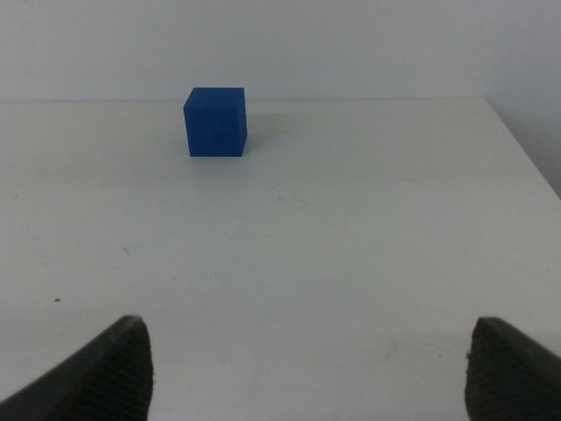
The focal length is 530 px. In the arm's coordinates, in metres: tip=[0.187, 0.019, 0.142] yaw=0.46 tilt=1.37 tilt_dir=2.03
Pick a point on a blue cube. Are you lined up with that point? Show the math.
Blue cube: pixel (214, 107)
Spot straight below the gripper: below the image
Offset right in the image ≈ -0.073 m
Offset up in the image ≈ 0.381 m
Image right, in the arm's axes = (cos(yaw), sin(yaw)) = (cos(0.46), sin(0.46)) = (0.896, 0.444)
Image up, in the arm's axes = (-sin(yaw), cos(yaw)) = (-0.444, 0.896)
Move = offset right × image right + offset up × image up = -0.073 × (0.896, 0.444) + 0.381 × (-0.444, 0.896) = (-0.235, 0.309) m
New position = tip + move = (0.187, 0.019) + (-0.235, 0.309) = (-0.048, 0.328) m
Distance to move = √((-0.235)² + 0.309²) = 0.388 m
Lined up (within 0.02 m)? 0.388 ≥ 0.02, so no
